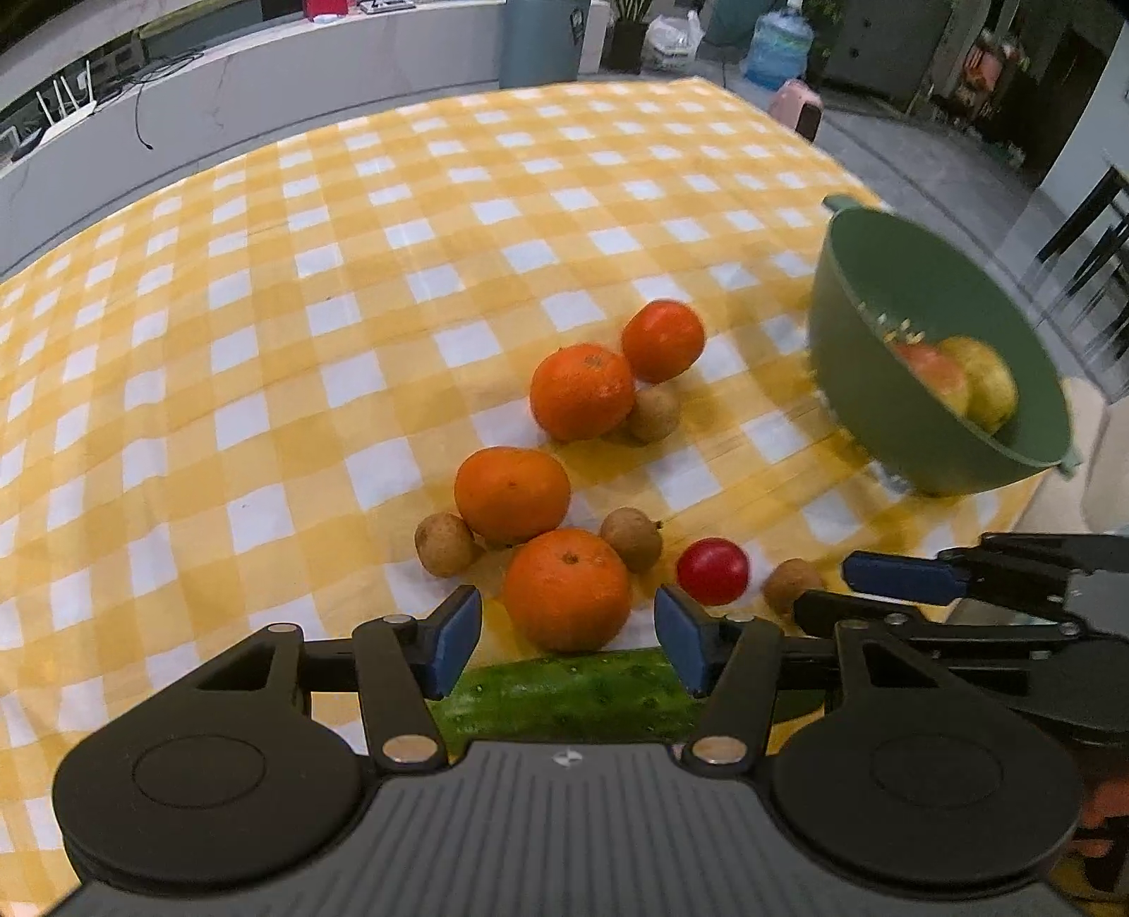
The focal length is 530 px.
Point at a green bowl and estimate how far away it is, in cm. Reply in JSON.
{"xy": [880, 265], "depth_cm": 29.9}
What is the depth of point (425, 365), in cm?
25.8
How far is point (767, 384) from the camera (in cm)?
28.3
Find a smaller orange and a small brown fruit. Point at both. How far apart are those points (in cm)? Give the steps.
Smaller orange: at (664, 338), depth ~ 24.4 cm
Small brown fruit: at (633, 536), depth ~ 20.3 cm
Gap across the image ~ 9.1 cm
Depth gap = 24.4 - 20.3 = 4.1 cm
Distance = sqrt(gap across the image**2 + depth gap**2) = sqrt(9.1**2 + 4.1**2) = 10.0 cm
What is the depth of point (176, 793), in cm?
3.9
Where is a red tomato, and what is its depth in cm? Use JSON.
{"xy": [711, 571], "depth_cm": 20.2}
